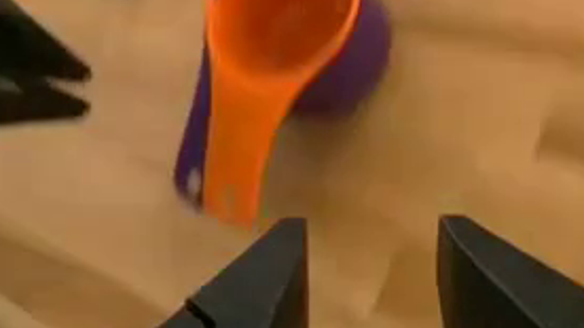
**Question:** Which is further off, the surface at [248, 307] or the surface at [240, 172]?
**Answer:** The surface at [240, 172] is farther.

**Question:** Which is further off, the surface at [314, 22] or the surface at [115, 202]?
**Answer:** The surface at [115, 202] is farther.

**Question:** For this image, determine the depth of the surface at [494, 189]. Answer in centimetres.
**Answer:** 30.5 centimetres from the camera.

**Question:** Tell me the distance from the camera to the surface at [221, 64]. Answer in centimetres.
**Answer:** It's 32.6 centimetres away.

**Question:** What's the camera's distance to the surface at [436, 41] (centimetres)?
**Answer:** Depth: 33.7 centimetres.

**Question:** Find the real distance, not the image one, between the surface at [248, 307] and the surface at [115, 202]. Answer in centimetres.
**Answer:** Just about 35.4 centimetres.

